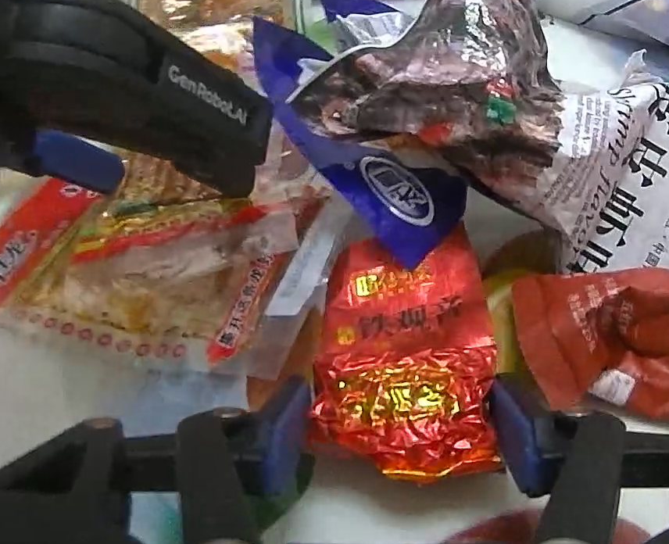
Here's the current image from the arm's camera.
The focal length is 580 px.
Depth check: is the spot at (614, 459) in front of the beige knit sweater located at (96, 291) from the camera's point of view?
not found
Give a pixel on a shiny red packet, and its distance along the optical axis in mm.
(404, 376), 138 millimeters
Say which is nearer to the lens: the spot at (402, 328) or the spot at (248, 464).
the spot at (248, 464)
